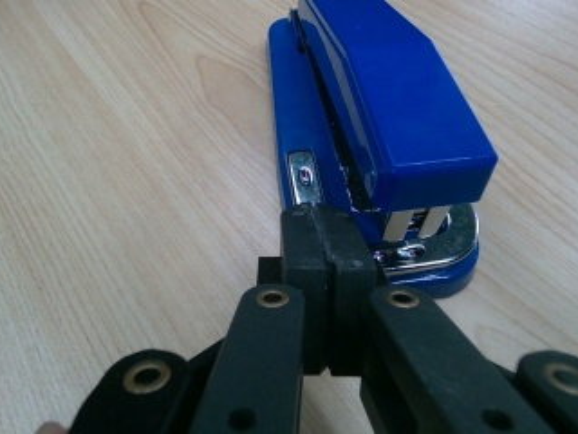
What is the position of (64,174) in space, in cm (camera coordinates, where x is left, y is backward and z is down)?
(8.5, -14.7, -1.6)

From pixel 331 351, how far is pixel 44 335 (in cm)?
9.0

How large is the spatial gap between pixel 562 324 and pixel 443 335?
0.08 meters

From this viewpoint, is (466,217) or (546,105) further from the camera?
(546,105)

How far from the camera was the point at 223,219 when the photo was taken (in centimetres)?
13.5

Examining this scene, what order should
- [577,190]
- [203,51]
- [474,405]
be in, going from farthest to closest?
[203,51] → [577,190] → [474,405]

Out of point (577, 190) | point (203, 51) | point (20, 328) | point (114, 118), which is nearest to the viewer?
point (20, 328)

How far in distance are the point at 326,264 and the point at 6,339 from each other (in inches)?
4.03

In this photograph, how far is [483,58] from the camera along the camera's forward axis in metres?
0.18

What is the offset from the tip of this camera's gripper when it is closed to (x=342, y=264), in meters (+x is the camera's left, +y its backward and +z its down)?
(-0.003, 0.037, 0.003)

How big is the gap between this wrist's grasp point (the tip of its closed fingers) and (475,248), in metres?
0.05

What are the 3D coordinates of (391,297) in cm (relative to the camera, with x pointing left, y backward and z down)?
(-1.8, -7.1, 1.4)

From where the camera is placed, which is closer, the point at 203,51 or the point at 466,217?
the point at 466,217

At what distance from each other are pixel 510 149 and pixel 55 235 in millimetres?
169

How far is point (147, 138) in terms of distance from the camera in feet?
0.51

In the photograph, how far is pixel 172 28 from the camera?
0.637 ft

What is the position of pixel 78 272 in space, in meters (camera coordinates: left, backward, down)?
(0.068, -0.126, 0.018)

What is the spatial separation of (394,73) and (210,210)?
2.91 inches

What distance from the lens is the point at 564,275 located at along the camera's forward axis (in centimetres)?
12.4

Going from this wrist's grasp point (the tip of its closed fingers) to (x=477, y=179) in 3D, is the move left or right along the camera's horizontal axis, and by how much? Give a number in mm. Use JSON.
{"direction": "right", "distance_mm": 38}

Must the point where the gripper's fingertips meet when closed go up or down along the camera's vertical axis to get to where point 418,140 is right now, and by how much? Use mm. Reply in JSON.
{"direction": "up", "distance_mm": 25}

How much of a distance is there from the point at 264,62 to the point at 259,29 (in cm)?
2.5

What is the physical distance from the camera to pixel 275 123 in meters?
0.15

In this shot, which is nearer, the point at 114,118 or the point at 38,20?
the point at 114,118

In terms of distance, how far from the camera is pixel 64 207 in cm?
13.9

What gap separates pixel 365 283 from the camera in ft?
0.25

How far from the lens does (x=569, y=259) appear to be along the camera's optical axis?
0.13 m
